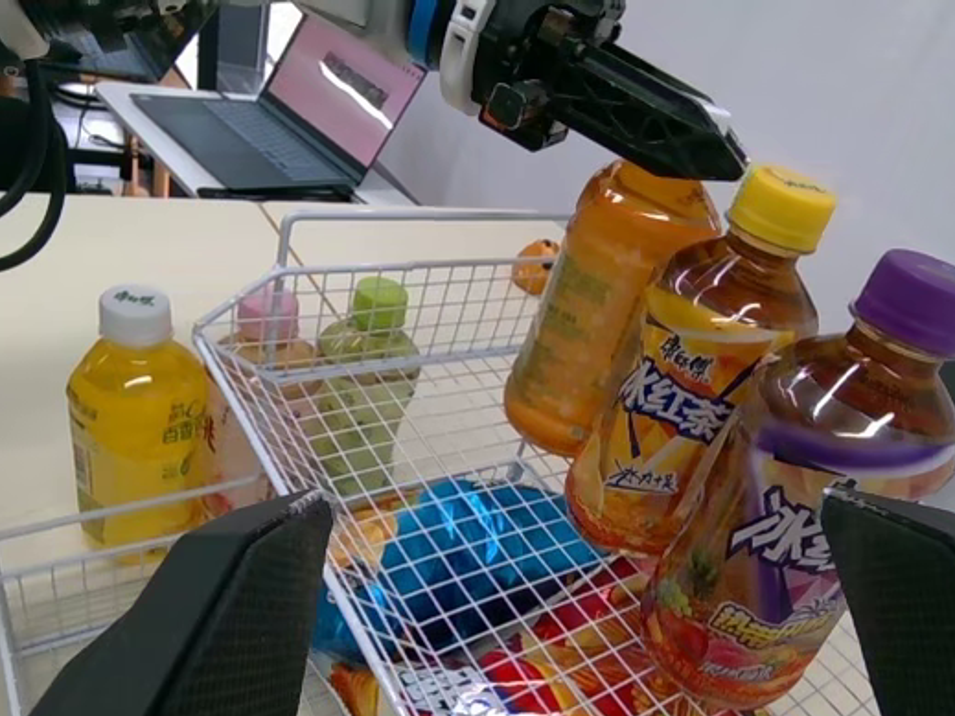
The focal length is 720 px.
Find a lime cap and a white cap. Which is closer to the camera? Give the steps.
Lime cap: at (782, 207), depth ≈ 21.8 cm
White cap: at (137, 311), depth ≈ 31.0 cm
Depths: 21.8 < 31.0
Answer: lime cap
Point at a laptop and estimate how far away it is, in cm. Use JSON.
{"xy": [328, 109], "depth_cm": 102.8}
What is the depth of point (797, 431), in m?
0.192
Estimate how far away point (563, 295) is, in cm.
29.1
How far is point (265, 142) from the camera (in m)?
0.992
